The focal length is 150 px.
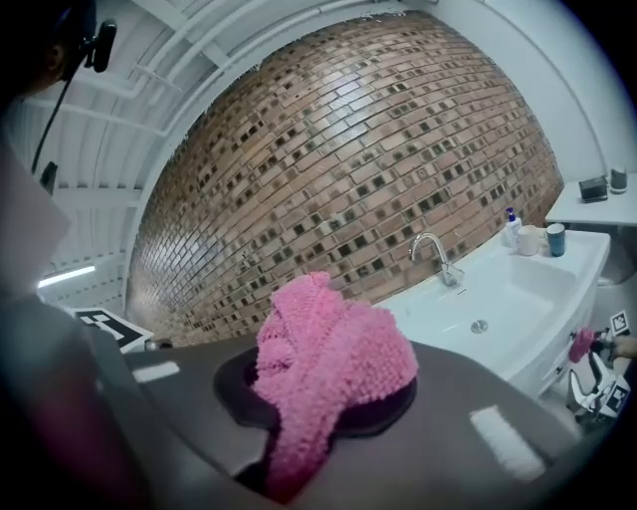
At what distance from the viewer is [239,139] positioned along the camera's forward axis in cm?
65.9

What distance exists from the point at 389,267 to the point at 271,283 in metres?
0.58

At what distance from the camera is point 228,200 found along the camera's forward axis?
731 mm

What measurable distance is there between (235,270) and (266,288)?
219 millimetres

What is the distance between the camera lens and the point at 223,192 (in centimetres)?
73.1

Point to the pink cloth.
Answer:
[327, 358]

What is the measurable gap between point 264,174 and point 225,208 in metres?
0.30

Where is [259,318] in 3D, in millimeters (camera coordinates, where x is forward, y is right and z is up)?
(820, -358, -401)

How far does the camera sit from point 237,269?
791mm

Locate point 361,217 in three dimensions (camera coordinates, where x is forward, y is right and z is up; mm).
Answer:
(606, 177, 140)

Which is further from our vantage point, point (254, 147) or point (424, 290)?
point (254, 147)

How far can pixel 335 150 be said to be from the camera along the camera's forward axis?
57.9 centimetres

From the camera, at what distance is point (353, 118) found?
53.2cm

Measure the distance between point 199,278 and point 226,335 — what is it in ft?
1.52

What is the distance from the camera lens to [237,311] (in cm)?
85.3

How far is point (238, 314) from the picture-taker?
857 millimetres

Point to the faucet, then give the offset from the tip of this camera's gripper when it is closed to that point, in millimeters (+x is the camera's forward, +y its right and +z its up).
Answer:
(450, 273), offset (375, 524, -35)

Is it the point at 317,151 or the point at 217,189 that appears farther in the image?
the point at 217,189
